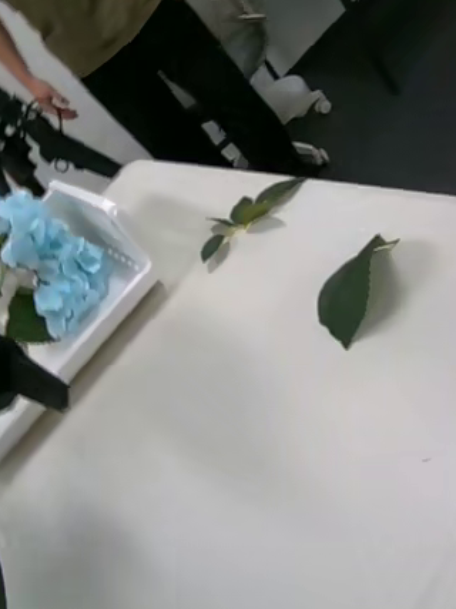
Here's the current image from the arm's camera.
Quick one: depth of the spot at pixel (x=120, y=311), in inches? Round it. Close to 26 inches.
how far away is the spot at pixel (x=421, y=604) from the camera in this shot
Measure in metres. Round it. The spot at pixel (x=421, y=604) sits about 0.32 metres away.
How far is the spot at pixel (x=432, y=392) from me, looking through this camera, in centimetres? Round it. Around 39 centimetres.
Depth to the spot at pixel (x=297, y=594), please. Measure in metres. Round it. Roughly 0.37 metres.
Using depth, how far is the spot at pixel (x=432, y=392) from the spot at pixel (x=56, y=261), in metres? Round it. approx 0.51 metres
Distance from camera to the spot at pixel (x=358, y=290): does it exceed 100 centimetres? No.
